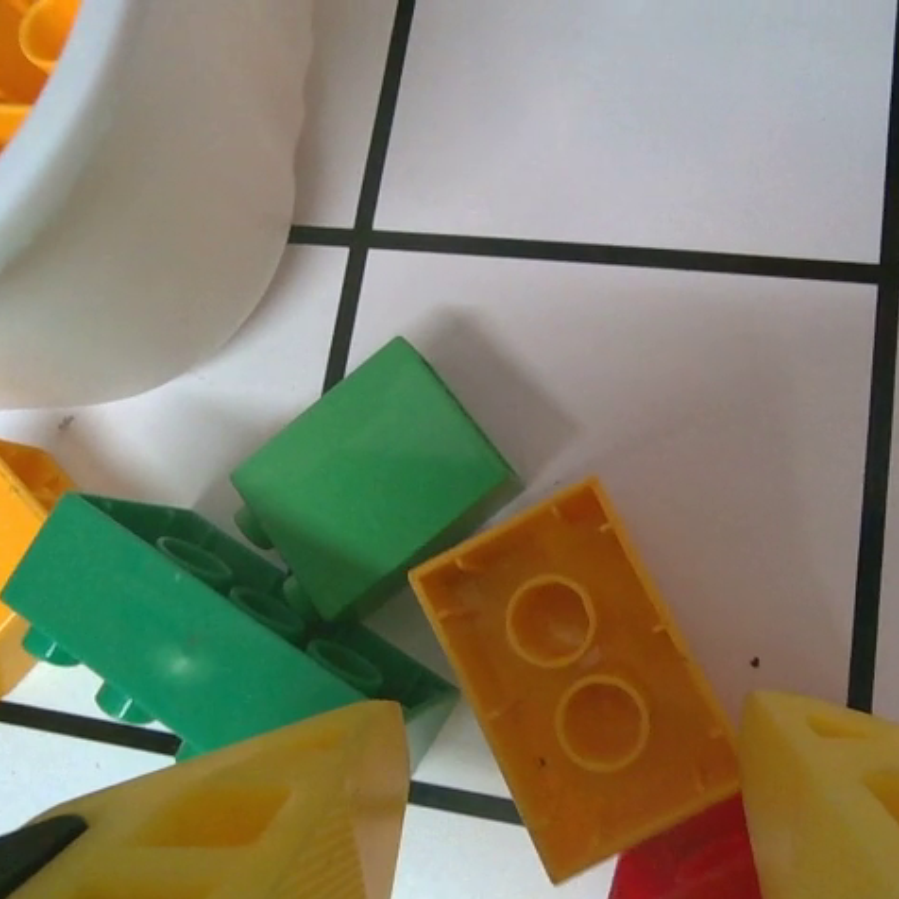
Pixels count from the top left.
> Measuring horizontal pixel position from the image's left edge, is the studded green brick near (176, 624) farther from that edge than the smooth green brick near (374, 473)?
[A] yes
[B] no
B
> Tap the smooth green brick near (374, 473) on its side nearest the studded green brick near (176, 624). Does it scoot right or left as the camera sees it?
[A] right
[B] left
A
